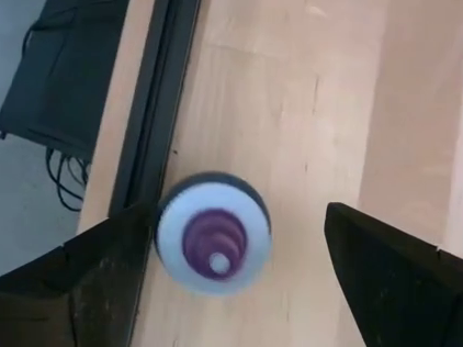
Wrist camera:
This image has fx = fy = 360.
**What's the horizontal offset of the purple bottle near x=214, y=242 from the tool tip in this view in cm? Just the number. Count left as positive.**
0.9

